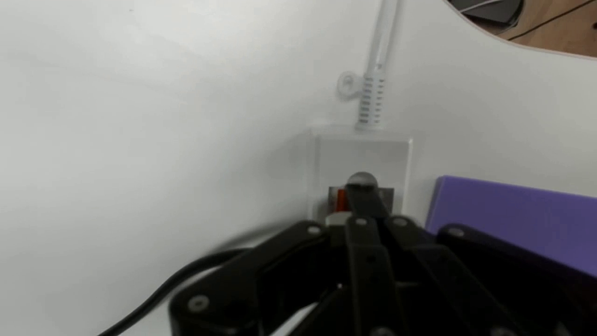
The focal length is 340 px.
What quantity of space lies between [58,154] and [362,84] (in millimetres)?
182

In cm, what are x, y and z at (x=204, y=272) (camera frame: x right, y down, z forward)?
(-6.2, 6.8, 22.3)

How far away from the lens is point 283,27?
188 mm

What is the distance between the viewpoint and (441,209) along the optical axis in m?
0.219

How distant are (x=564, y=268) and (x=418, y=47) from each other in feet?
0.442

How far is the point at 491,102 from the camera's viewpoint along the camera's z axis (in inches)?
7.98

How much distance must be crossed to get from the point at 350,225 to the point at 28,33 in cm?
19.8

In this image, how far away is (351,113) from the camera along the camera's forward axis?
201 mm

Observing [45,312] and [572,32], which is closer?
[45,312]

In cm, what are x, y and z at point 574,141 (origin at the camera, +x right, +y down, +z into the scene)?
(16.9, -1.7, 21.1)

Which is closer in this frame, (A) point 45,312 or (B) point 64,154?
(B) point 64,154

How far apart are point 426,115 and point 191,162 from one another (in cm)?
14.4

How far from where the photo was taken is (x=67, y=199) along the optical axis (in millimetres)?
208

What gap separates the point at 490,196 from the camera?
21.8cm

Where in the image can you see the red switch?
(341, 199)

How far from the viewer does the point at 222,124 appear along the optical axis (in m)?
0.201

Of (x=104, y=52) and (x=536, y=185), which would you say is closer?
(x=104, y=52)

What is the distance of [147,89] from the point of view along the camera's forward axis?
0.636 ft
